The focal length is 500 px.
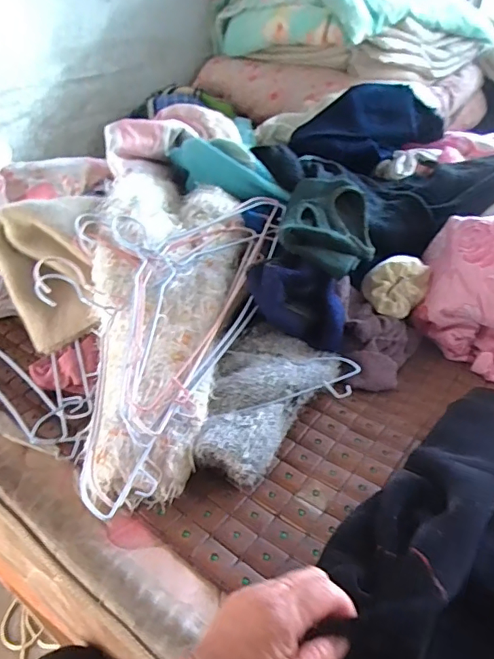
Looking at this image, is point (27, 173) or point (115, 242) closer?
point (115, 242)

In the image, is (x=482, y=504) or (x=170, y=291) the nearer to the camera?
(x=482, y=504)

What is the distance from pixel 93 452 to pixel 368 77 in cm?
113.6

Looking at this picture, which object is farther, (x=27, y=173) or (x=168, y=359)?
(x=27, y=173)

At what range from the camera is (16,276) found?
2.225ft

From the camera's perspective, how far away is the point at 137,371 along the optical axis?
0.57 metres

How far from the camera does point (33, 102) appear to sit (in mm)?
1081

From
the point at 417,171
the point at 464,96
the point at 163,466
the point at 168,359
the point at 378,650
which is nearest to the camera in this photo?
the point at 378,650

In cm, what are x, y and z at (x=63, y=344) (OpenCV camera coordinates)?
(-24.7, 2.0, 67.0)

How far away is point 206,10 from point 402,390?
3.896 ft

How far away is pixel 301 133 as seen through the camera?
1.01 meters

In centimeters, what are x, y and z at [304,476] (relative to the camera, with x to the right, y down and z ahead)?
(6.4, 16.5, 56.2)

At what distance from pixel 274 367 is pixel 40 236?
14.17 inches

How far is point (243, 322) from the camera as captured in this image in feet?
2.17

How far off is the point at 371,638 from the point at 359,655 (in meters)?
0.01

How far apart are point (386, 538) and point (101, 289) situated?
43.9cm

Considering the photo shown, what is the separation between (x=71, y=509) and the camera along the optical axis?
518mm

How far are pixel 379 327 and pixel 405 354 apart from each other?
2.80 inches

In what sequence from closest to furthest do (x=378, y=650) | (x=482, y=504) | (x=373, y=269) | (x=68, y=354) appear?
(x=378, y=650), (x=482, y=504), (x=68, y=354), (x=373, y=269)

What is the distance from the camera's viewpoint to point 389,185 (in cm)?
95.2

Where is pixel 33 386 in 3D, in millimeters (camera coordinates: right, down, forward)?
(-283, 75, 662)

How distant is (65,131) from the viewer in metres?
1.17

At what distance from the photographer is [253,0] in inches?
49.85
